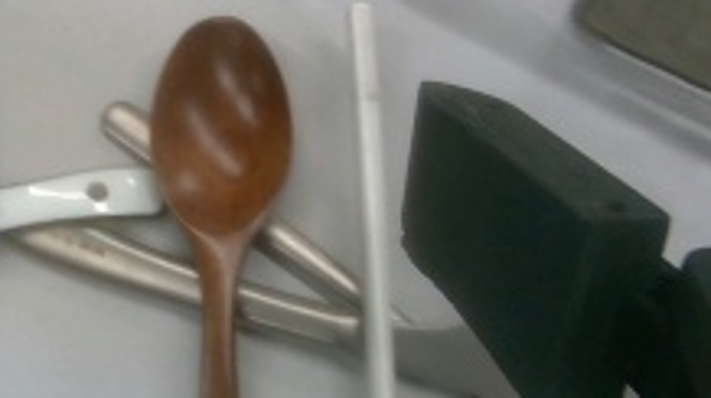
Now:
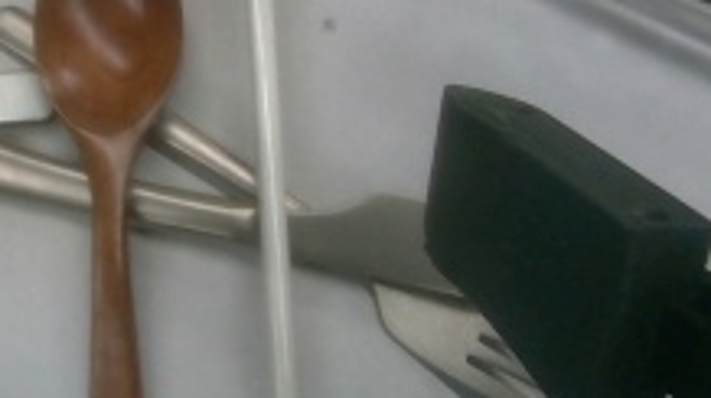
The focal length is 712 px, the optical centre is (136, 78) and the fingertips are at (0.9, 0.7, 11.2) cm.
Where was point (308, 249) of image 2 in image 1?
[411, 362]
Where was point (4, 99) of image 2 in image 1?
[118, 192]
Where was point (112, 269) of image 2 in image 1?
[220, 366]
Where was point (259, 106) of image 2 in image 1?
[365, 218]
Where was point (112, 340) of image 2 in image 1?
out of view
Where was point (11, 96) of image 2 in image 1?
[124, 189]
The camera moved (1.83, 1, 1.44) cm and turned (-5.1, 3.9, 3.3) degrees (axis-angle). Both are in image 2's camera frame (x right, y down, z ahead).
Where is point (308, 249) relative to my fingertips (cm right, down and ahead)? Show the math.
In image 1: (411, 362)
Lens distortion: small
With the camera's turn undone = (411, 362) rotated by (5.1, -3.9, -3.3) degrees = (363, 271)
Parallax in x = 363 − 308 = 55 px
Pixels from centre = 363 − 136 = 227 px
Depth = (focal length × move right − pixels from centre × move ahead) / parallax = (712 × 1.83 − 227 × 1.44) / 55 = (1302.96 − 326.88) / 55 = 976.08 / 55 = 17.7 cm
Right of the camera = (x − centre x) × depth / focal length = (308 − 136) × 17.7 / 712 = 4.3 cm
Down from the camera = (y − centre y) × depth / focal length = (249 − 78) × 17.7 / 712 = 4.3 cm
From the fingertips = (right, down, depth) − fingertips = (4.3, 4.3, 17.7) − (0.9, 0.7, 11.2) = (3.4, 3.6, 6.5) cm
Would the fingertips close on that exact spot? no
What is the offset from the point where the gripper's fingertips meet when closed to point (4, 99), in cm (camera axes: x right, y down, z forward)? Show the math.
In image 1: (118, 192)
Lens distortion: small
With the camera's turn undone = (118, 192) rotated by (5.1, -3.9, -3.3) degrees = (75, 130)
Parallax in x = 75 − 4 = 71 px
Pixels from centre = 75 − 136 = -61 px
Depth = (focal length × move right − pixels from centre × move ahead) / parallax = (712 × 1.83 − (-61) × 1.44) / 71 = (1302.96 − (-87.84)) / 71 = 1390.8 / 71 = 19.6 cm
Right of the camera = (x − centre x) × depth / focal length = (4 − 136) × 19.6 / 712 = -3.6 cm
Down from the camera = (y − centre y) × depth / focal length = (99 − 78) × 19.6 / 712 = 0.6 cm
From the fingertips = (right, down, depth) − fingertips = (-3.6, 0.6, 19.6) − (0.9, 0.7, 11.2) = (-4.5, -0.1, 8.4) cm
Would the fingertips close on that exact spot? no
